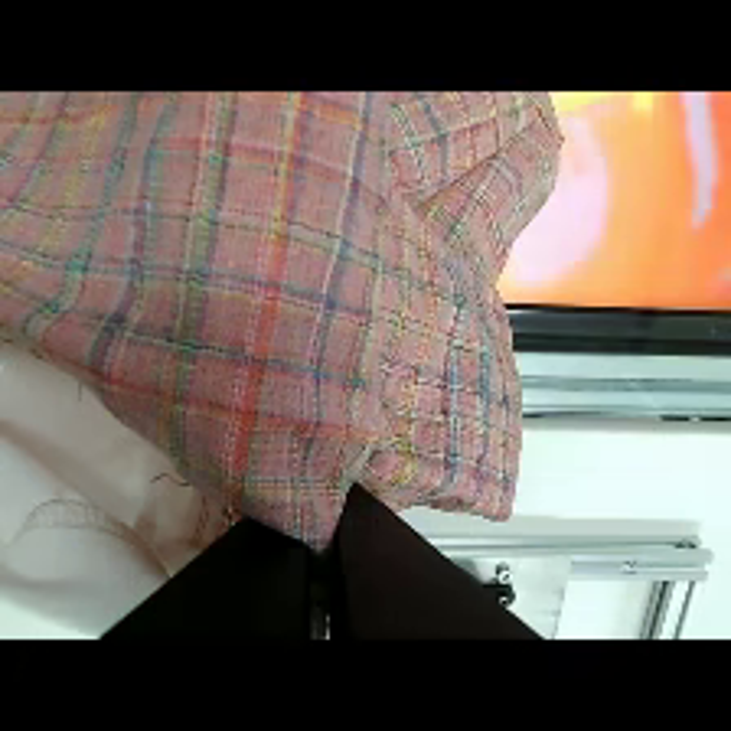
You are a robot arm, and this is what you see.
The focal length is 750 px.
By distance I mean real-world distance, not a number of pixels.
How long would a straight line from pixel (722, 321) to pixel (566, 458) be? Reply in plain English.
That's roughly 4.5 inches.

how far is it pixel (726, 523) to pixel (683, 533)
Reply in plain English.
Roughly 1.0 inches.

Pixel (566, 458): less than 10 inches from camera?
No

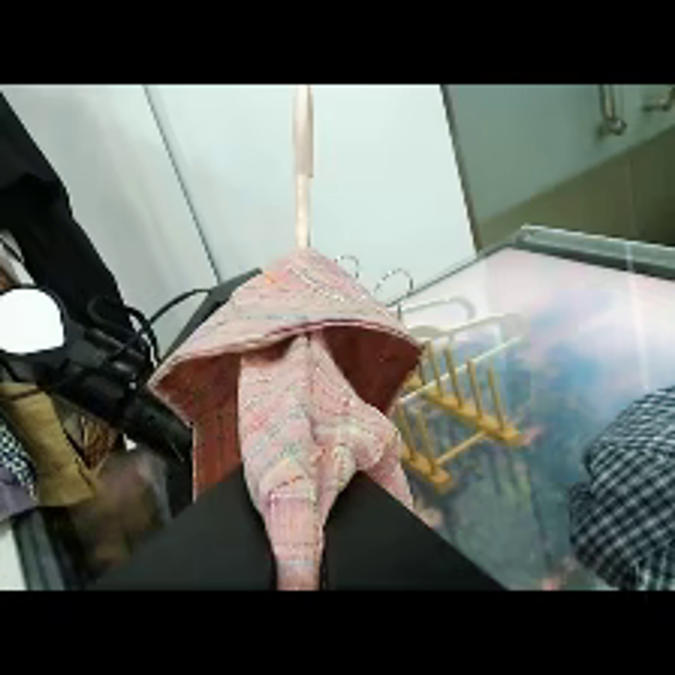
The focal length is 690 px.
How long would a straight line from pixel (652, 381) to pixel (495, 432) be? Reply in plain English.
That's roughly 8.1 inches.

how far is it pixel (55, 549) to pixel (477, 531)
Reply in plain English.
Roughly 22.4 inches.

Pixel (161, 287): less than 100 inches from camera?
Yes

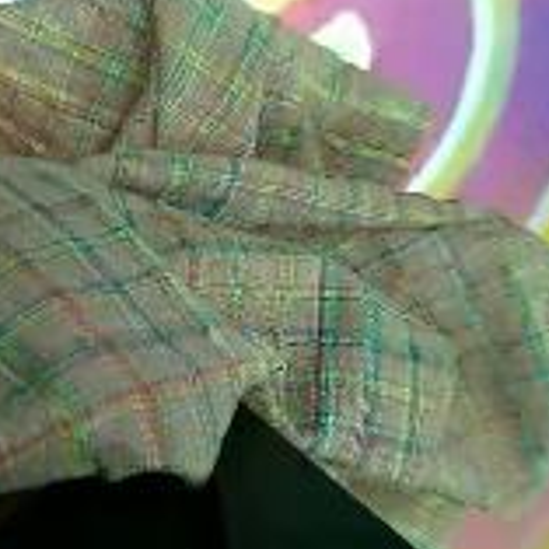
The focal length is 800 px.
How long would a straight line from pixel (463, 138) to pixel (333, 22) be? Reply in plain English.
That's roughly 1.8 inches.

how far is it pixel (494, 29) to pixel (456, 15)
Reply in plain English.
Roughly 0.4 inches.

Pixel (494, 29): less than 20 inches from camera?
Yes

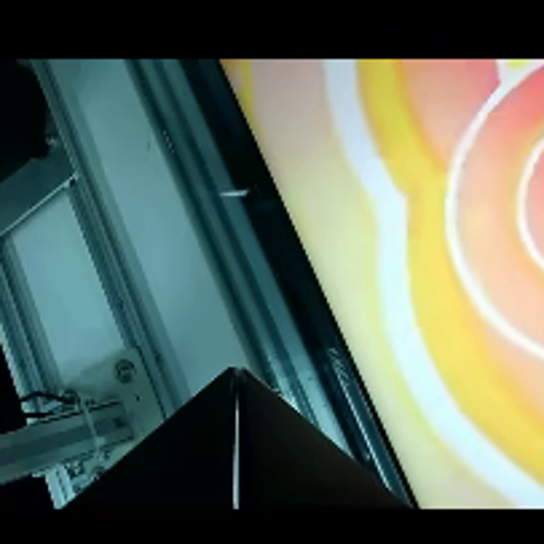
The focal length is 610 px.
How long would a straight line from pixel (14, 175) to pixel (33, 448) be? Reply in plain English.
That's roughly 11.7 inches.

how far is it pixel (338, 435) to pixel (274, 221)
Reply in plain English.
Roughly 6.5 inches.

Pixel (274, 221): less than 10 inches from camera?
No

